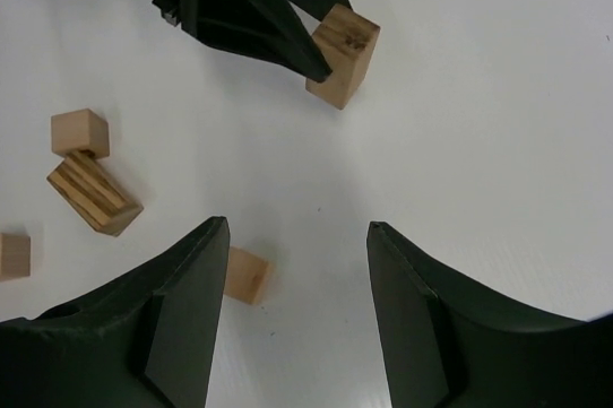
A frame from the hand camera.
Counting the plain cube seen at (250, 271) and the wood block seen at (345, 36), how many lie further right in the image than the wood block seen at (345, 36): none or one? Answer: none
From the camera's view, is the claim 'the wood block seen at (345, 36) is not right of the plain cube seen at (250, 271)' mistaken? Answer: yes
